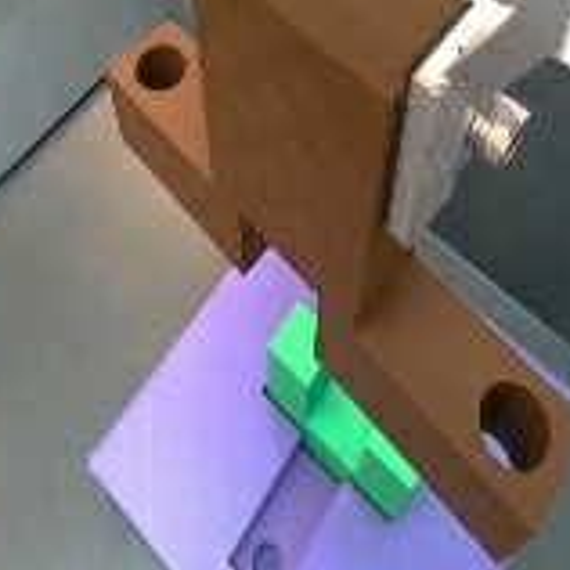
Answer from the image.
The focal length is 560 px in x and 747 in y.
In this picture, how far from the camera is the point at <193, 160>? Round it. Reply in plain English. The camera is separated from the point at <193, 160> by 19 cm.
In this picture, how far from the camera is the point at <55, 470>? Round it. Reply in plain English. The camera is separated from the point at <55, 470> by 42 cm.
In this picture, how far from the camera is the point at <362, 88>? Round it. Reply in plain English. The camera is separated from the point at <362, 88> by 11 cm.
In this picture, how far from the camera is the point at <459, 330>? Round it. Reply in plain English. The camera is separated from the point at <459, 330> by 16 cm.
